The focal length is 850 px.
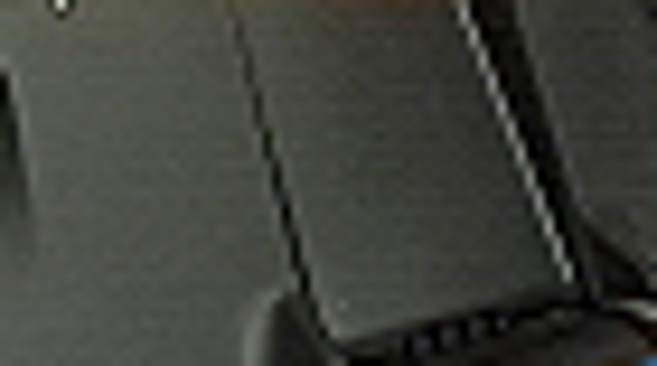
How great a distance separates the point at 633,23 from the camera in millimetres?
585

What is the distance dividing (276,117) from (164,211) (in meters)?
0.103

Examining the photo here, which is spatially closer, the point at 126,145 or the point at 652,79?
the point at 126,145

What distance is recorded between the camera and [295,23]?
0.553m

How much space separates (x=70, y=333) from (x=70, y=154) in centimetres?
8.9

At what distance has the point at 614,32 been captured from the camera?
577 mm

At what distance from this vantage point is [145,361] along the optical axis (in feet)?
1.438

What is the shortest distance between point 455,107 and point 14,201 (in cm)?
27.5

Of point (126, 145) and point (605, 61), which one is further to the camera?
point (605, 61)

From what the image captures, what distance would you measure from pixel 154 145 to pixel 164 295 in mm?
79

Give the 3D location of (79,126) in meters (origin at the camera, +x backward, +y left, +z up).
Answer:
(-0.455, 0.127, 0.030)

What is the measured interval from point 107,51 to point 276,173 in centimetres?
11.7

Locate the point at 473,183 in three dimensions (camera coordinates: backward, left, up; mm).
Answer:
(-548, -95, 0)

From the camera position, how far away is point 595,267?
530 millimetres

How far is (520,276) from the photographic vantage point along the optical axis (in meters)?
0.535

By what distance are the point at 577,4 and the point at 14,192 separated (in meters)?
0.376

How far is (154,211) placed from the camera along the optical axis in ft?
1.493

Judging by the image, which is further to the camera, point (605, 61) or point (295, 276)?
point (605, 61)

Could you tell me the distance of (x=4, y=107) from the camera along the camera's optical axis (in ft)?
1.462

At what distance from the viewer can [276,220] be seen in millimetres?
469

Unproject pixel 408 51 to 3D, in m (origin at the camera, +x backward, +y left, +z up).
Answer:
(-0.570, -0.054, 0.089)
